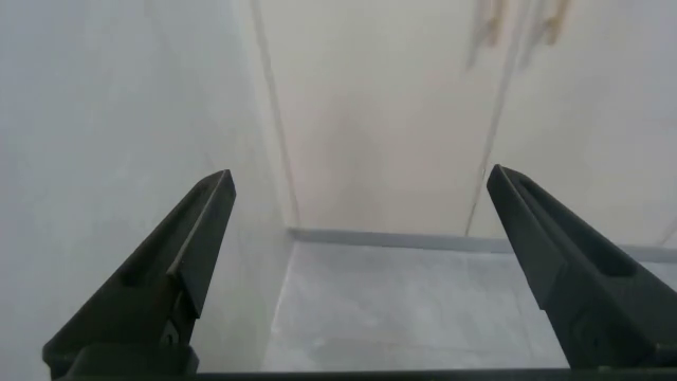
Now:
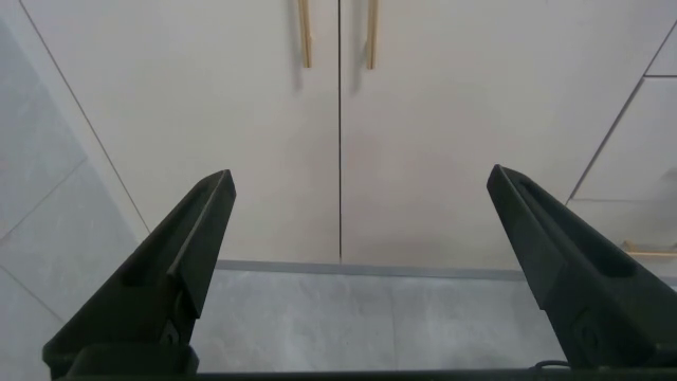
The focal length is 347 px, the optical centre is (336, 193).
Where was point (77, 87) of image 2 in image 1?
[275, 69]
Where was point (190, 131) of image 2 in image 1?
[363, 107]
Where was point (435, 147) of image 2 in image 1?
[587, 119]
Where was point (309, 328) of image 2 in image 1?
[436, 297]
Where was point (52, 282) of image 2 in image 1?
[244, 238]
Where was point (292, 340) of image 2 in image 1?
[422, 306]
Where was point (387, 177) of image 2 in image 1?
[534, 149]
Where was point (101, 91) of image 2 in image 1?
[294, 72]
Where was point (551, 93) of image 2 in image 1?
out of view
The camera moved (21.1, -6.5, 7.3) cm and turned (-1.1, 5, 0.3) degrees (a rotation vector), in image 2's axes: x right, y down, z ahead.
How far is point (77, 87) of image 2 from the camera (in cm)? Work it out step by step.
Same point in image 1: (275, 69)
Lens distortion: small
Without the rotation = (275, 69) rotated by (1.1, -5, -0.3) degrees = (242, 59)
Parallax in x = 242 - 77 = 165 px
Pixels from centre = 242 - 336 = -94 px
Depth = (focal length * move right - pixels from centre * move ahead) / parallax = (347 * 21.1 - (-94) * 7.3) / 165 = (7321.7 - (-686.2)) / 165 = 8007.9 / 165 = 48.5 cm
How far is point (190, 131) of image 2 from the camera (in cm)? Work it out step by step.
Same point in image 1: (363, 107)
Lens distortion: small
Without the rotation = (363, 107) rotated by (1.1, -5, -0.3) degrees = (332, 100)
Parallax in x = 332 - 190 = 142 px
Pixels from centre = 332 - 336 = -4 px
Depth = (focal length * move right - pixels from centre * move ahead) / parallax = (347 * 21.1 - (-4) * 7.3) / 142 = (7321.7 - (-29.2)) / 142 = 7350.9 / 142 = 51.8 cm
